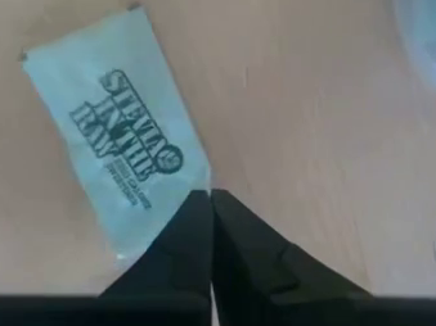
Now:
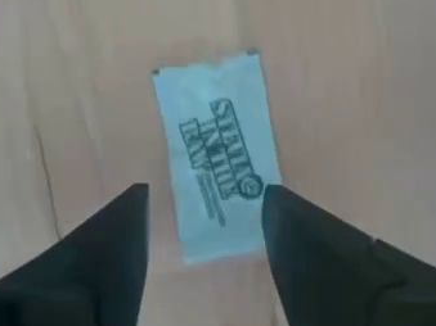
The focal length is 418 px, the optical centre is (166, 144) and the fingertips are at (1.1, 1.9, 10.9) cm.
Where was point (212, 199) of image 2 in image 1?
[130, 185]
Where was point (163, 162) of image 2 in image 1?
[64, 159]
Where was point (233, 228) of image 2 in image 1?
[159, 207]
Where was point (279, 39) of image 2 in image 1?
out of view
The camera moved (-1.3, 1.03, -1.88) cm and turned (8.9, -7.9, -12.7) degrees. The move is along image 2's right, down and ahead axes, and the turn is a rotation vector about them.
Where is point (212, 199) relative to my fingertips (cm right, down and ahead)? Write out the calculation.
In image 1: (130, 185)
Lens distortion: small
Without the rotation = (130, 185) rotated by (-8.9, 7.9, 12.7) degrees = (172, 249)
Disparity in y = 249 - 199 = 50 px
Pixels from centre = 249 - 144 = 105 px
Depth = (focal length × move down - pixels from centre × move ahead) / disparity = (418 × 1.03 - 105 × (-1.88)) / 50 = (430.54 - (-197.4)) / 50 = 627.94 / 50 = 12.6 cm
Right of the camera = (x - centre x) × depth / focal length = (212 - 166) × 12.6 / 418 = 1.4 cm
Down from the camera = (y - centre y) × depth / focal length = (199 - 144) × 12.6 / 418 = 1.7 cm
Offset = (right, down, depth) - fingertips = (1.4, 1.7, 12.6) - (1.1, 1.9, 10.9) = (0.3, -0.2, 1.7) cm
Would closing now pinch that exact spot? no
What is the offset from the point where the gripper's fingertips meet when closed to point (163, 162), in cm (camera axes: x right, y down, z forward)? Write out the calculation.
In image 1: (64, 159)
Lens distortion: small
Without the rotation = (64, 159) rotated by (-8.9, 7.9, 12.7) degrees = (114, 207)
Disparity in x = 114 - 163 = -49 px
Pixels from centre = 114 - 166 = -52 px
Depth = (focal length × move right - pixels from centre × move ahead) / disparity = (418 × (-1.3) - (-52) × (-1.88)) / (-49) = (-543.4 - 97.76) / (-49) = -641.16 / (-49) = 13.1 cm
Right of the camera = (x - centre x) × depth / focal length = (163 - 166) × 13.1 / 418 = -0.1 cm
Down from the camera = (y - centre y) × depth / focal length = (162 - 144) × 13.1 / 418 = 0.6 cm
Offset = (right, down, depth) - fingertips = (-0.1, 0.6, 13.1) - (1.1, 1.9, 10.9) = (-1.2, -1.3, 2.2) cm
Would closing now pinch that exact spot? no
